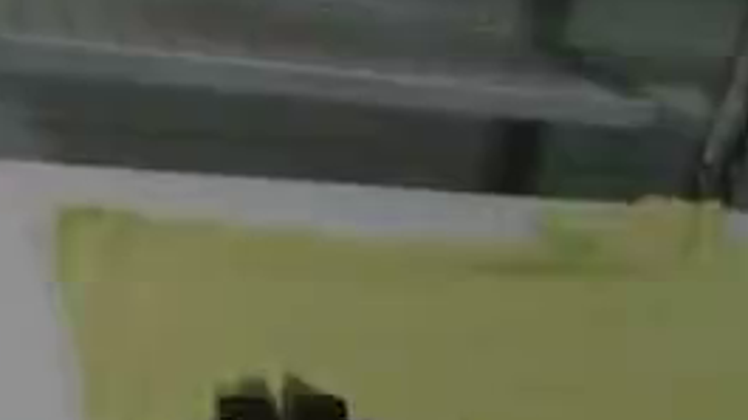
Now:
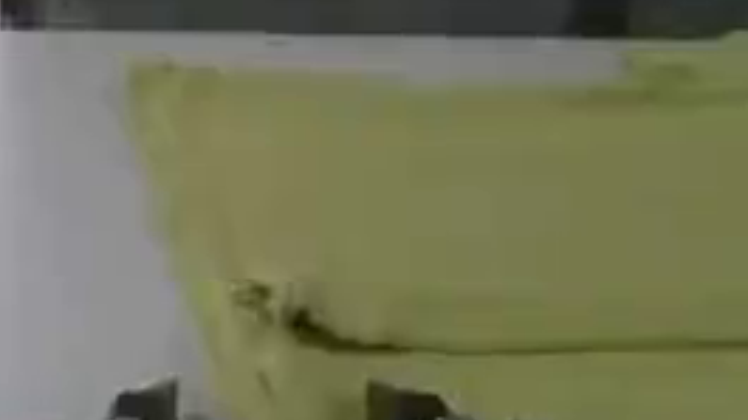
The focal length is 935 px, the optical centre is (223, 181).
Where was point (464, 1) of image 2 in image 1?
[392, 118]
